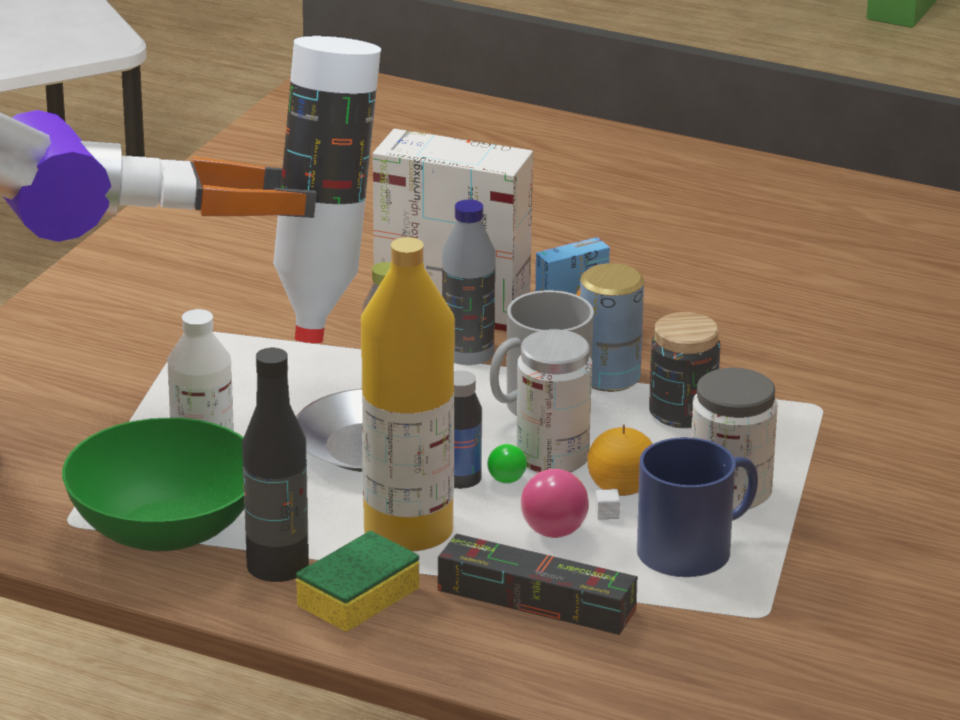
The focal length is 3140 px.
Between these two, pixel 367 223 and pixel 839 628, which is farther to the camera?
pixel 367 223

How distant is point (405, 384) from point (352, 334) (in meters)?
0.473

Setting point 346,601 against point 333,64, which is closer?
point 346,601

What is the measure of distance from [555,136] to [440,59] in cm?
20.7

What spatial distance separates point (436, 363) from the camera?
115.62 inches

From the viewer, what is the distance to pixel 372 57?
316.2 centimetres

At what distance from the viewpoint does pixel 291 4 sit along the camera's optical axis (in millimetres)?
5840

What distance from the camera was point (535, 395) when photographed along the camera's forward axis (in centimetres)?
310.6

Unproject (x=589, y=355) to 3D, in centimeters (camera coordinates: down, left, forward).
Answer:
(-0.5, -11.3, 323.0)

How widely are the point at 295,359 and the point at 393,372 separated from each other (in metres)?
0.436

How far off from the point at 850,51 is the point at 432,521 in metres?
2.838

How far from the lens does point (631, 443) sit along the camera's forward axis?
3.088 metres

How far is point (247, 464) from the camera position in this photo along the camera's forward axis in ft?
9.618

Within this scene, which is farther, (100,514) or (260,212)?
(260,212)

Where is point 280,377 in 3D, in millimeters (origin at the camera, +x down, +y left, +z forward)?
(16, 184, 2891)

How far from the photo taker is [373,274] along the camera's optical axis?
3225mm

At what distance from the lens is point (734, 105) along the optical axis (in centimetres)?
379.1
